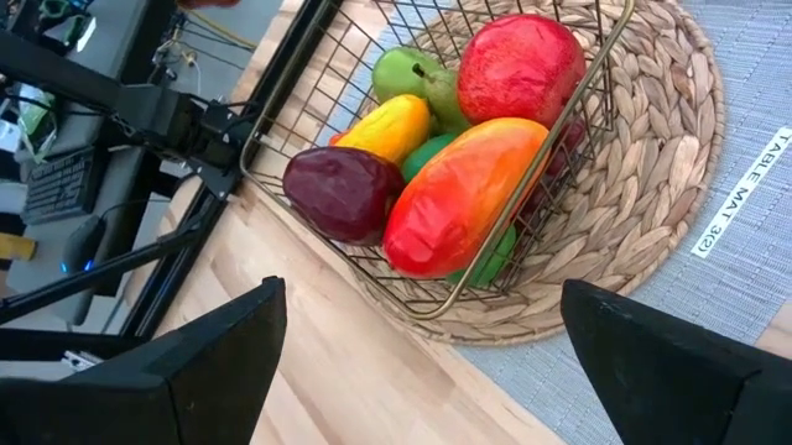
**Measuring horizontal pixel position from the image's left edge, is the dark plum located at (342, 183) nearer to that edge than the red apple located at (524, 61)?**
yes

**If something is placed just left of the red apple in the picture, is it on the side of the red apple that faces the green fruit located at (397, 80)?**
yes

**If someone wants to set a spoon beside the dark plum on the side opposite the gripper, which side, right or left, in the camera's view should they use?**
left

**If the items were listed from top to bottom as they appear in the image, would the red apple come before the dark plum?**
yes

